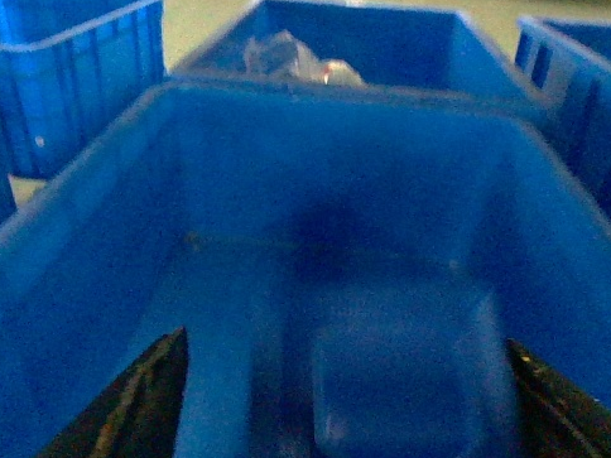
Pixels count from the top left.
Which is farther from the spot the photo was taken from, the point at (569, 87) or the point at (455, 67)? Answer: The point at (455, 67).
Let me know the depth of the point at (96, 418). Answer: It's roughly 7.3 cm from the lens.
What's the z-distance of the point at (585, 197) from the camera? Answer: 32.0 cm, roughly.
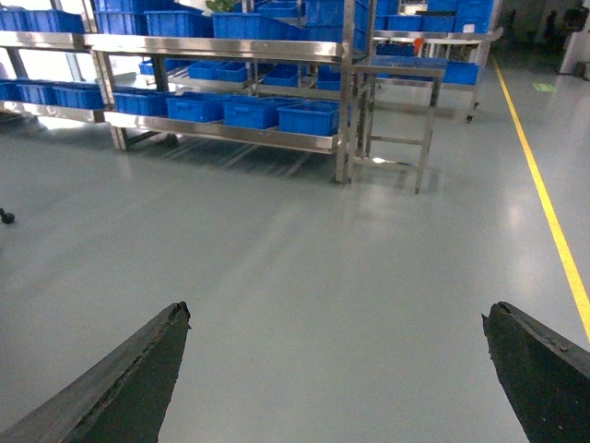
Which is farther from the spot the photo was taken from, the point at (538, 423) or the point at (99, 17)? Answer: The point at (99, 17).
Let me know the depth of the point at (238, 123). Answer: It's roughly 254.7 cm from the lens.
What's the z-distance of the point at (120, 124) from the camera? Answer: 283.3 cm, roughly.
